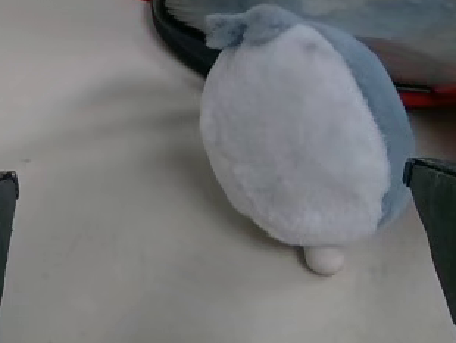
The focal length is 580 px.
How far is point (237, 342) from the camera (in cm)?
17.6
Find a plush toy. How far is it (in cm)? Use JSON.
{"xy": [308, 137], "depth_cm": 15.9}
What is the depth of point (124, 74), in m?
0.268
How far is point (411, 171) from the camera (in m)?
0.109
